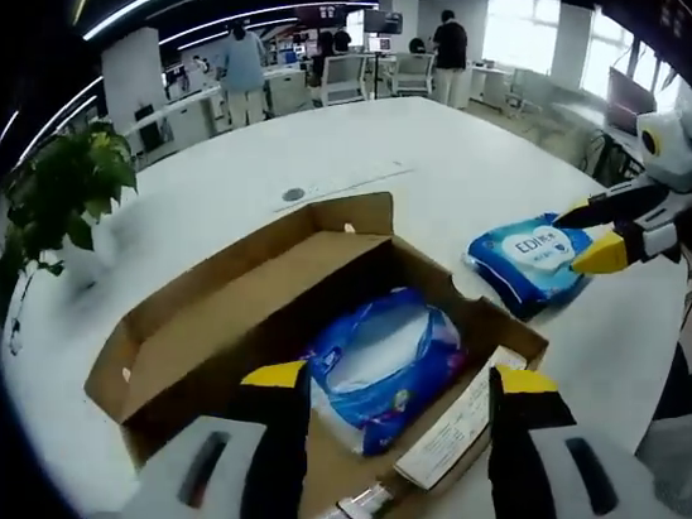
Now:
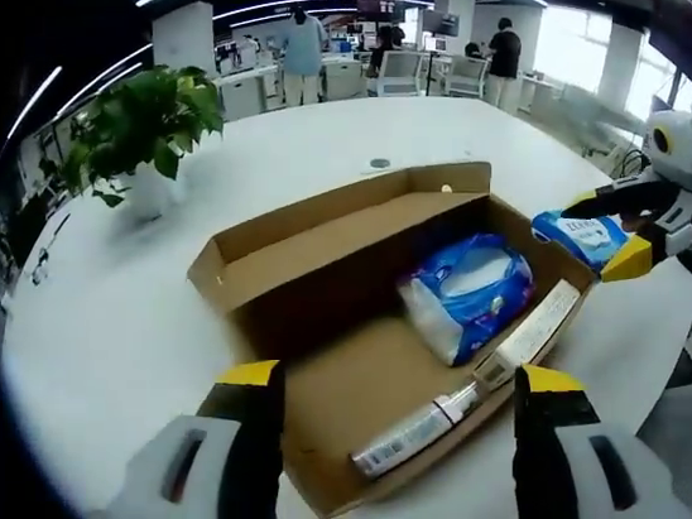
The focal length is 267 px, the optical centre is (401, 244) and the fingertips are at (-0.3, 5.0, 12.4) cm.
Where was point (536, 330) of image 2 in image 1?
[452, 434]
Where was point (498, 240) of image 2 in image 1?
[412, 295]
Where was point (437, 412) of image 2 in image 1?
[338, 514]
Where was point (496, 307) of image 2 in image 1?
[401, 403]
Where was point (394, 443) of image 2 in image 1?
out of view
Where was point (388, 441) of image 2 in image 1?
out of view
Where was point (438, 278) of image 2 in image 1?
[327, 365]
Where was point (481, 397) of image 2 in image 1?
[396, 496]
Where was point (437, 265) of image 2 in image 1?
[328, 346]
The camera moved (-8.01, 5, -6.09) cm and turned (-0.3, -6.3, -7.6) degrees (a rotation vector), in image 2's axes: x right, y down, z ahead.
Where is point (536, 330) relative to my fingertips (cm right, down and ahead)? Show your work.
In image 1: (452, 434)
Lens distortion: too large to triangulate
Estimated depth ≈ 19.0 cm
Right of the camera ≈ 11.0 cm
Down from the camera ≈ 7.0 cm
Offset = (right, down, depth) − fingertips = (11.0, 7.0, 19.0) − (-0.3, 5.0, 12.4) = (11.3, 2.0, 6.6) cm
If I closed now, would that point be between the fingertips? no
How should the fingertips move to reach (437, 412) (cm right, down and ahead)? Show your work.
In image 1: (338, 514)
Lens distortion: too large to triangulate
Estimated depth ≈ 17.2 cm
Right of the camera ≈ 2.7 cm
Down from the camera ≈ 12.7 cm
Offset = (right, down, depth) − fingertips = (2.7, 12.7, 17.2) − (-0.3, 5.0, 12.4) = (3.0, 7.7, 4.8) cm
If I closed now, would that point be between the fingertips? no
